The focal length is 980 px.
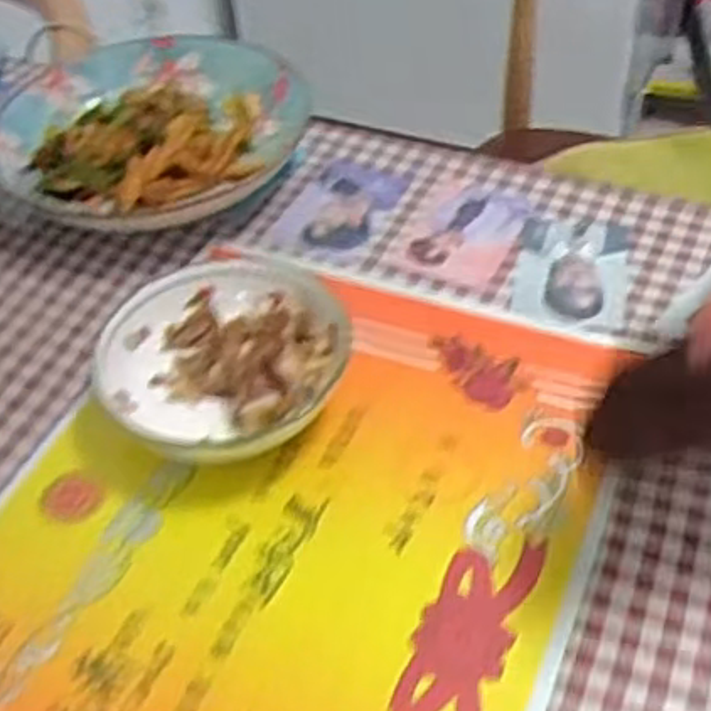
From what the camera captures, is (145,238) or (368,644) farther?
(145,238)

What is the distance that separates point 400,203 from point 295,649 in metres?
0.292

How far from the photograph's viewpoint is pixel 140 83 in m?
0.667

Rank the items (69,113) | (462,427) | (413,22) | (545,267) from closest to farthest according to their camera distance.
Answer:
(462,427) → (545,267) → (69,113) → (413,22)

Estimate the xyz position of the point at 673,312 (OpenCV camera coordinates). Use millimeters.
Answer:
(167, -23, 515)

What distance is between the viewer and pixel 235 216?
59.3 cm

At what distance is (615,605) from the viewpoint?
40.5cm

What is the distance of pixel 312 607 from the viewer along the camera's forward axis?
0.414m

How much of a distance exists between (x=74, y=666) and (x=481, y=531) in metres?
0.179

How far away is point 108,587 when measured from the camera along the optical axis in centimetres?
42.5

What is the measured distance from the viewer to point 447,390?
0.494 metres

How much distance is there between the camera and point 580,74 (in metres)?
1.721

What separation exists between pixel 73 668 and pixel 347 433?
6.43 inches

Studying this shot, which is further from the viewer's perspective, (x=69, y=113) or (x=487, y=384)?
(x=69, y=113)

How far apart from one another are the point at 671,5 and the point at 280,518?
195.4cm

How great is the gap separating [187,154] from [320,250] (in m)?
0.111

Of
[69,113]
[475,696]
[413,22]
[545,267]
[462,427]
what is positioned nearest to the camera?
[475,696]

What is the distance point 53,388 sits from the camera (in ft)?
1.663

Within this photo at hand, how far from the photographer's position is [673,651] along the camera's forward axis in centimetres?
39.0

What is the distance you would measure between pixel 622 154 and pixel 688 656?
0.763 m

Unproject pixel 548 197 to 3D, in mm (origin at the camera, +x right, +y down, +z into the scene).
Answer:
(116, -95, 589)

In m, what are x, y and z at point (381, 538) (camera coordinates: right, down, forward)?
(0.012, 0.081, 0.435)

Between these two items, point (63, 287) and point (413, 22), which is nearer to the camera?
point (63, 287)
